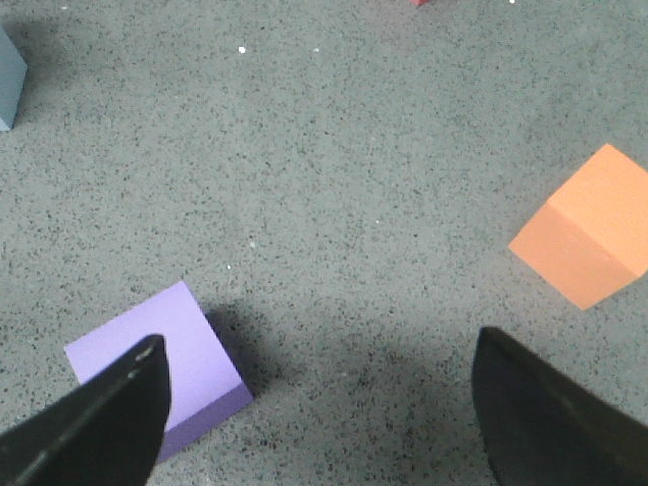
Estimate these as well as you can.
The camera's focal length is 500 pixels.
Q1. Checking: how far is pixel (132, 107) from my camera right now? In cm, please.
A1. about 36.5 centimeters

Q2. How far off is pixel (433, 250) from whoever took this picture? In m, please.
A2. about 0.328 meters

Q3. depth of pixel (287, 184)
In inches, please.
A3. about 13.5 inches

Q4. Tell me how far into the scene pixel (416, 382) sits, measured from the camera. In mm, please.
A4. about 293 millimeters

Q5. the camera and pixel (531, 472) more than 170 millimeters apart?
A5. no

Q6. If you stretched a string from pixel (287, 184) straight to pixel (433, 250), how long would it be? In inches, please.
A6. about 4.2 inches

